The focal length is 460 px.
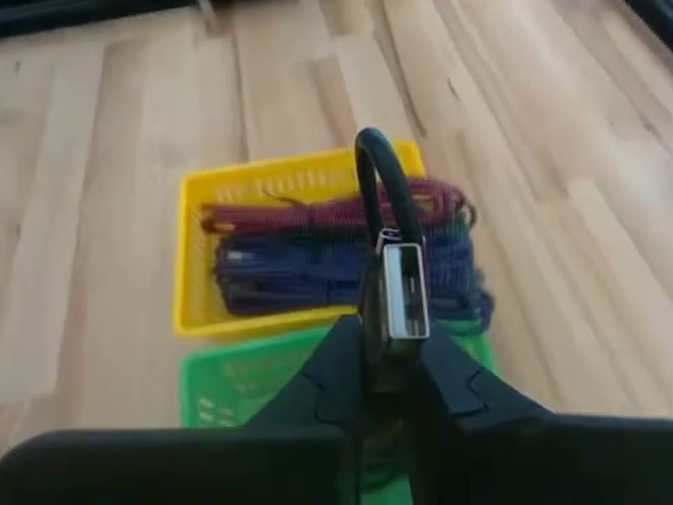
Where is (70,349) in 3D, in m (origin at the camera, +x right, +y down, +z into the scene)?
(-0.173, 0.064, 0.292)

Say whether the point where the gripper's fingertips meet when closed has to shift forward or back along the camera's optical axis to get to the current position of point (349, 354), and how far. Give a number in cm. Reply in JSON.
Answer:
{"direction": "back", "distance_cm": 2.8}

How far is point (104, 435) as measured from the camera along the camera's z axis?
3.4 cm

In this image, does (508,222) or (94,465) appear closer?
(94,465)

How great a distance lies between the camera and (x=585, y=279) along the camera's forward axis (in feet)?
0.974

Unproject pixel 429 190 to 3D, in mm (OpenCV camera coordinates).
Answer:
(47, -31, 229)

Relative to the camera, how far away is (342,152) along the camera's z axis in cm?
29.2

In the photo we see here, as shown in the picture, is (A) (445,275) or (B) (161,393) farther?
(B) (161,393)

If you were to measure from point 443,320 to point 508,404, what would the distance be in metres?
0.136

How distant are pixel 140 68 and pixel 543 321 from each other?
0.423 meters

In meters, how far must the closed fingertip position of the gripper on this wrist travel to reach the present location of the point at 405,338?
0.039

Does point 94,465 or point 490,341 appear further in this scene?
point 490,341

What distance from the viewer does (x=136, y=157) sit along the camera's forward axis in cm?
38.0

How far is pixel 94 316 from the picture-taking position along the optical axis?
11.98 inches

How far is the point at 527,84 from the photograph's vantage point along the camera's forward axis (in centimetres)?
39.6

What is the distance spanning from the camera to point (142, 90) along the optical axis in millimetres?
426

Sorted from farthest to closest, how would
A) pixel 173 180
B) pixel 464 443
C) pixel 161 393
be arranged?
1. pixel 173 180
2. pixel 161 393
3. pixel 464 443

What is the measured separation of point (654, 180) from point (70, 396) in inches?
16.79

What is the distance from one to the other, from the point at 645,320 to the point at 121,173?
0.393 m

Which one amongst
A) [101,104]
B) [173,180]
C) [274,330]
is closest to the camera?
[274,330]

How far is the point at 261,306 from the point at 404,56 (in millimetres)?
289

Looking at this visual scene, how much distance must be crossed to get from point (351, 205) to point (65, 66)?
384mm

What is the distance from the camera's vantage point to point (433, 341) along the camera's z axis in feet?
0.290

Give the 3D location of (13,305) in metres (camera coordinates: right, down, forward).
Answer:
(-0.225, 0.037, 0.312)

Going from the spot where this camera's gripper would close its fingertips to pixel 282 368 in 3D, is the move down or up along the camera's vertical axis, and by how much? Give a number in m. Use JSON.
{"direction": "down", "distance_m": 0.044}

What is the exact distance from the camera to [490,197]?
33.6 centimetres

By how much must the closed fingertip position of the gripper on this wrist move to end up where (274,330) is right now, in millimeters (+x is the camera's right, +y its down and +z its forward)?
(-42, 21, 128)
